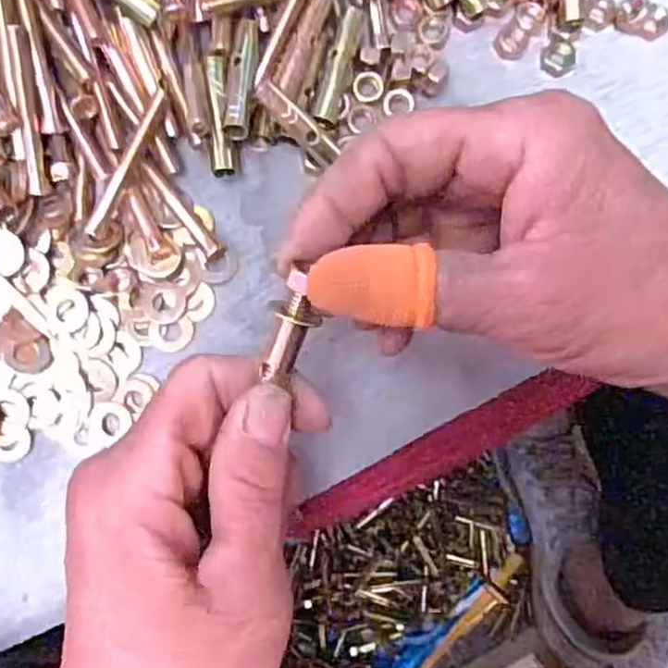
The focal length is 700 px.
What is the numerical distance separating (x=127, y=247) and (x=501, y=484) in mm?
511

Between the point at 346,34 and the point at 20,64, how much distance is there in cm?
11.8

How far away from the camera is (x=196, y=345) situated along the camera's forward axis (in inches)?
10.30

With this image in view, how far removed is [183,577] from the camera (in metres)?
0.177

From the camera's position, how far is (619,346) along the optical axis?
17.9 centimetres

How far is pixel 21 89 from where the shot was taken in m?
0.247

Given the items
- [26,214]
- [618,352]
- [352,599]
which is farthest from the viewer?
[352,599]

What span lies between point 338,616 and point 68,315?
19.15 inches

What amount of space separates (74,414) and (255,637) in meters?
0.123

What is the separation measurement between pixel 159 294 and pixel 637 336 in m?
0.165

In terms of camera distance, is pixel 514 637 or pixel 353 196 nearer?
pixel 353 196

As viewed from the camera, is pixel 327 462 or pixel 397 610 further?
pixel 397 610

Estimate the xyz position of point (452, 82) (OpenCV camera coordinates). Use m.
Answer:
(0.046, -0.097, 0.277)

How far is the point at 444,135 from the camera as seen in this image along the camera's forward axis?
18.7 centimetres

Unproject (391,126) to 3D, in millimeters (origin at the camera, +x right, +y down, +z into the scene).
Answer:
(15, -55, 191)

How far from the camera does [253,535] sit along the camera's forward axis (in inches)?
7.23

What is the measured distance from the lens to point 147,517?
17.6 centimetres

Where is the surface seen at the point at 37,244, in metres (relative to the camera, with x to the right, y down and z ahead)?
(-0.111, -0.033, 0.260)

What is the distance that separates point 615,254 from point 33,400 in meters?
0.203

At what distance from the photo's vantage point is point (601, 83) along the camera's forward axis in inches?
11.18

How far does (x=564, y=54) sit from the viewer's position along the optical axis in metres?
0.280

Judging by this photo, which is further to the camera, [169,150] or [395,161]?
[169,150]

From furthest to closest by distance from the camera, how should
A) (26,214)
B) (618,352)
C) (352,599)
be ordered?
(352,599)
(26,214)
(618,352)
